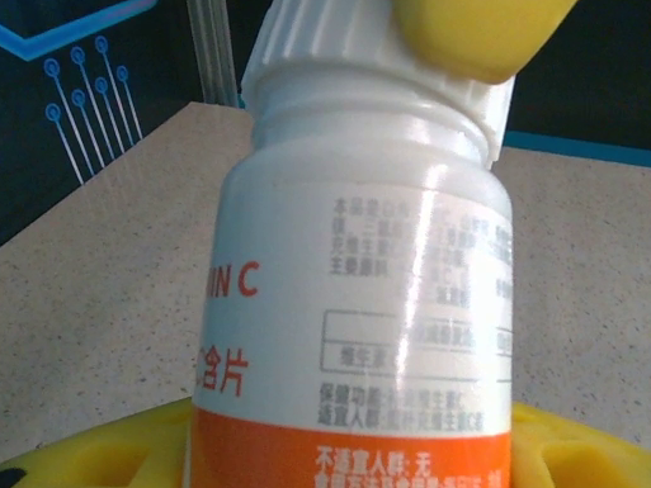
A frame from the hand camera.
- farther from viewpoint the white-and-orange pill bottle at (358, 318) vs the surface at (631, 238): surface at (631, 238)
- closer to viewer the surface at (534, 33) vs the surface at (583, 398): surface at (534, 33)
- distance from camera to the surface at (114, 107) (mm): 576
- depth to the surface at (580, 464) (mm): 70
